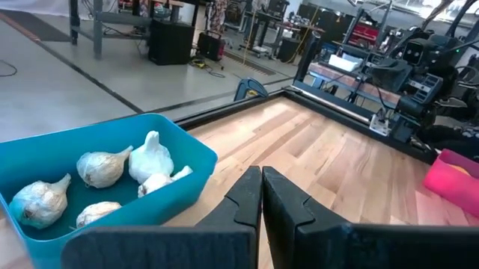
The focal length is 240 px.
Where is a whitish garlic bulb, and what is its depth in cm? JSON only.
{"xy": [39, 202], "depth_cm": 20.8}
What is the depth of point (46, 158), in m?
0.245
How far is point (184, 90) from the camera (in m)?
2.952
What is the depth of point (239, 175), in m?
0.377
